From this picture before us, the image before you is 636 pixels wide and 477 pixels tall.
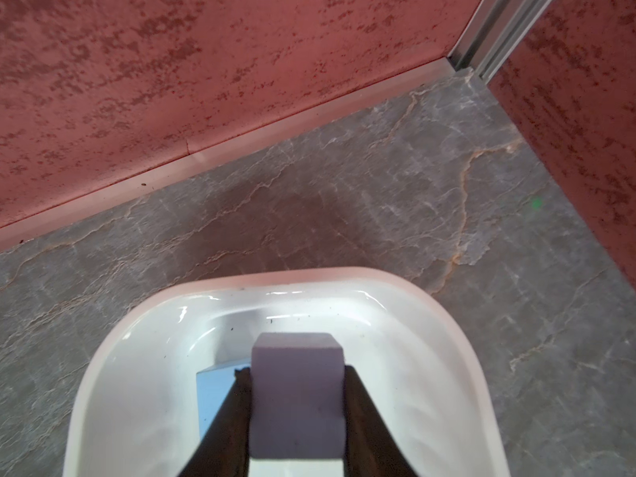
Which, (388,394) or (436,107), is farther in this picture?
(436,107)

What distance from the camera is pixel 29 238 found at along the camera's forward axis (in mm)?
179

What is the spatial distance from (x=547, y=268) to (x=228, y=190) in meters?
0.229

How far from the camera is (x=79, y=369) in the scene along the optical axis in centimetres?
15.8

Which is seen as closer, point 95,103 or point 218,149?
point 95,103

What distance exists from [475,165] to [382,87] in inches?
3.90

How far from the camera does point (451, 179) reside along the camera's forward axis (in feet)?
0.696

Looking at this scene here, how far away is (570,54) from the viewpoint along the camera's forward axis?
22.1 centimetres

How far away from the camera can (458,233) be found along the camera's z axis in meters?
0.201

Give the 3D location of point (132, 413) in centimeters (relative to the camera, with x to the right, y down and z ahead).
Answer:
(-9.3, 8.1, 12.5)

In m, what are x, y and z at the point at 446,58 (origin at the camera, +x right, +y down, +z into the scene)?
(0.120, -0.159, 0.264)

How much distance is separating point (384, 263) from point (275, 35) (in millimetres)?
154

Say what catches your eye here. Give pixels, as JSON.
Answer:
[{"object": "blue block", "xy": [219, 396]}]

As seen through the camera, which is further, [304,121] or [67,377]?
[304,121]

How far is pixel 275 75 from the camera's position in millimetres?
188

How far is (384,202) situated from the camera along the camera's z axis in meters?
0.203

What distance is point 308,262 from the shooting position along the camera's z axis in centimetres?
18.7

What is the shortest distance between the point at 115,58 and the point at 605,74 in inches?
12.50
